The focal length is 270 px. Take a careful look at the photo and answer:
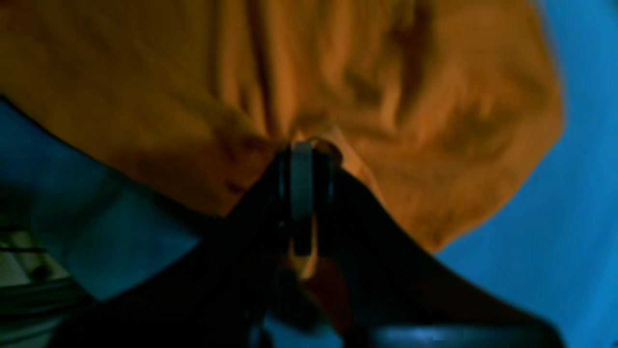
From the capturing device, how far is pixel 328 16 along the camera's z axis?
24.0 centimetres

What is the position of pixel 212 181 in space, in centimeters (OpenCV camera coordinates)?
(-8.1, 0.6, 22.1)

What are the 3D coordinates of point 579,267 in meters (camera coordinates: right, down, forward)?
(0.217, 0.075, 0.209)

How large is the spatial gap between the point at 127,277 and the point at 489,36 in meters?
0.372

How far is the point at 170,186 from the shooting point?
0.222 meters

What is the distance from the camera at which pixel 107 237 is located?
0.218 metres

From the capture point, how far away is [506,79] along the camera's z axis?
230 millimetres

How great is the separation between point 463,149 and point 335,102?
11.3 centimetres

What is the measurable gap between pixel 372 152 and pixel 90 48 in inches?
10.76

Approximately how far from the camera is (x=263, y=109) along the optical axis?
0.227 metres

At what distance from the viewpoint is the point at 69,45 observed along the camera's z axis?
0.243m

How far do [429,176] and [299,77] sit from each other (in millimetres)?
138

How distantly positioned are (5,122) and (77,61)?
3.35 inches

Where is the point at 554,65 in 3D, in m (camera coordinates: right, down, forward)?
(0.218, -0.097, 0.231)

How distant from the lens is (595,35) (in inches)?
9.25

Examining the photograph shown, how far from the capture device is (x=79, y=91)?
0.237 metres

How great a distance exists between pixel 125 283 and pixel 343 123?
22.0 cm

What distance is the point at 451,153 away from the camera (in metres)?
0.218
